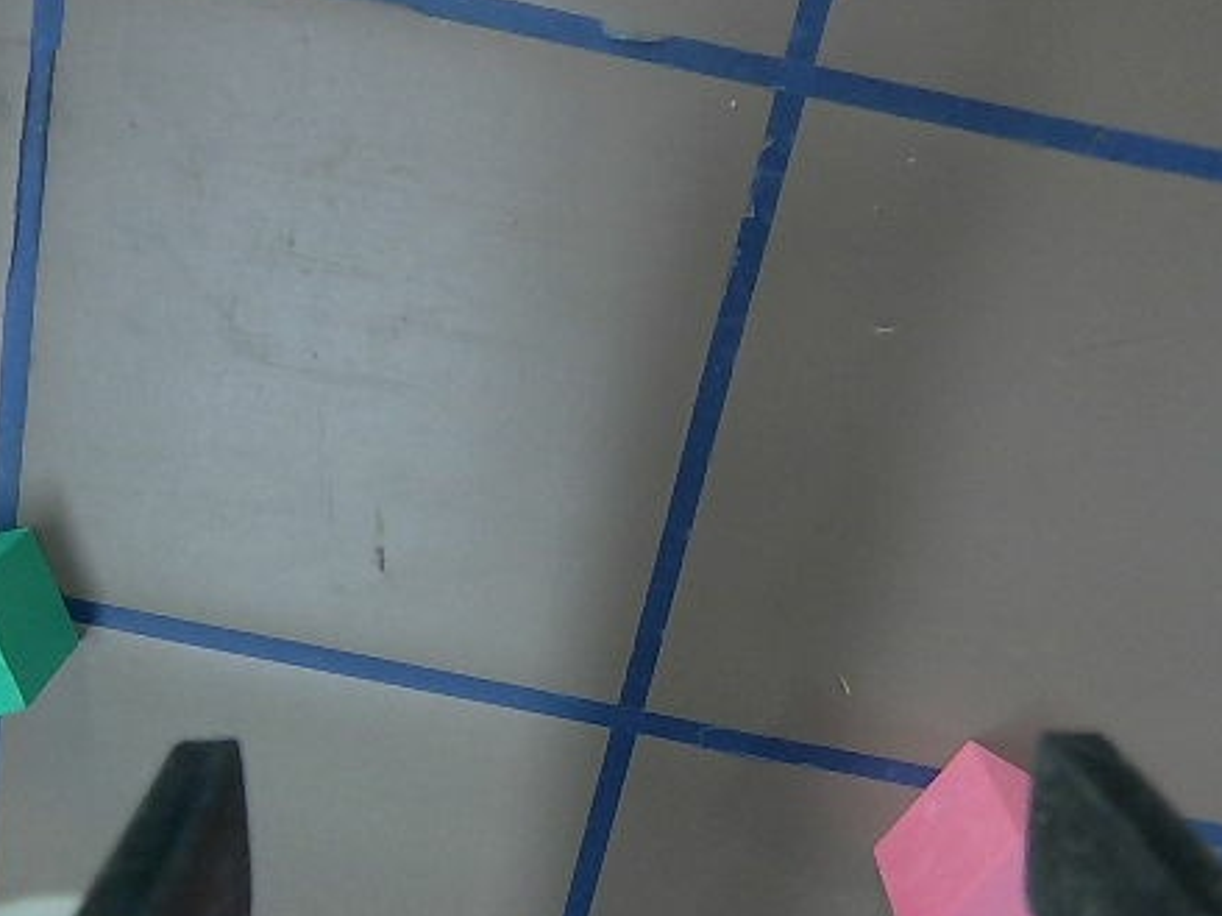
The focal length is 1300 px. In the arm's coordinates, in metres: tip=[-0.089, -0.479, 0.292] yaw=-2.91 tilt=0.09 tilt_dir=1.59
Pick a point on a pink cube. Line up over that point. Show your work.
Pink cube: pixel (953, 853)
Spot straight below the gripper: (609, 307)
Gap right in the picture ~ 0.119 m
Gap up in the picture ~ -0.189 m
Picture right, in the arm's axes = (cos(yaw), sin(yaw)) = (cos(-2.91), sin(-2.91)) = (-0.973, -0.230)
Picture up, in the arm's axes = (-sin(yaw), cos(yaw)) = (0.230, -0.973)
Move = gap right * picture right + gap up * picture up = 0.119 * (-0.973, -0.230) + (-0.189) * (0.230, -0.973) = (-0.159, 0.157) m
Goal = tip + move = (-0.089, -0.479) + (-0.159, 0.157) = (-0.248, -0.322) m
Length of the move = sqrt((-0.159)**2 + 0.157**2) = 0.223 m
Already lined up (within 0.02 m)? 0.223 >= 0.02, so no
